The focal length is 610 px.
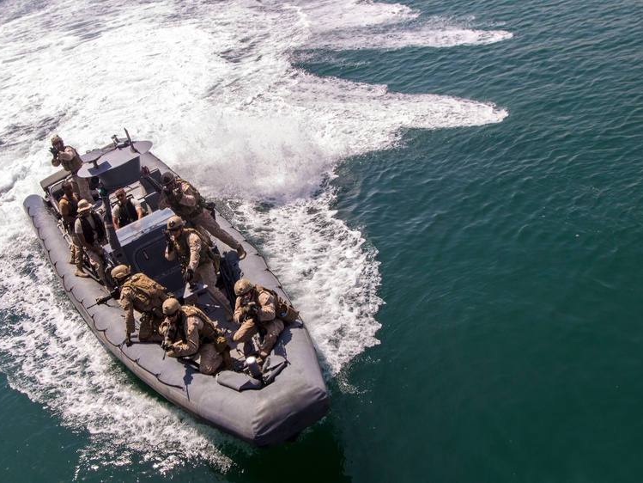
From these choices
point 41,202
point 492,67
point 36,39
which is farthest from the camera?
point 36,39

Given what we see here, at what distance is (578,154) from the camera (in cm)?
1523

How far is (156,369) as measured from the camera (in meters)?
10.1

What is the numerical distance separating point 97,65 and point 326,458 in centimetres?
2296

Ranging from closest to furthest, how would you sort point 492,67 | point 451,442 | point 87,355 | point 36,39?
point 451,442 → point 87,355 → point 492,67 → point 36,39

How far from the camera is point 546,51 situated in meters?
20.4

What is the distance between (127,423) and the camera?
34.4 feet

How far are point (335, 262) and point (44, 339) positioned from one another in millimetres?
6630

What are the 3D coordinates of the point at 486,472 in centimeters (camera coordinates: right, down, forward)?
(228, 321, 864)

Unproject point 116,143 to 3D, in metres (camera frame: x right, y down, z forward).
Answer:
(-5.60, -2.66, 16.23)

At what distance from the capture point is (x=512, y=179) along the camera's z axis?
15.0 m

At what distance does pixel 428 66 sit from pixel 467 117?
13.4 feet

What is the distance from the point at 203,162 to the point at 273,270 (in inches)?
257

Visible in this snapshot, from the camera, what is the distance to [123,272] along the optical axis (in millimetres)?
10527

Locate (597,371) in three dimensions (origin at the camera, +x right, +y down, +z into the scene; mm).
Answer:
(4309, 2042, 9856)

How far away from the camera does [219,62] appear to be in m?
25.3

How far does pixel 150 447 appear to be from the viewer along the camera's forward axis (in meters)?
9.92

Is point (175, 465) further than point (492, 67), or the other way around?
point (492, 67)

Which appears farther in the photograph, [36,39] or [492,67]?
[36,39]

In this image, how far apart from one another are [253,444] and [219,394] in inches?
38.8

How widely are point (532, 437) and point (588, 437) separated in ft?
2.40

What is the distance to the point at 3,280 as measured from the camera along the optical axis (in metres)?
15.3

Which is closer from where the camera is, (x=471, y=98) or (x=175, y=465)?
(x=175, y=465)
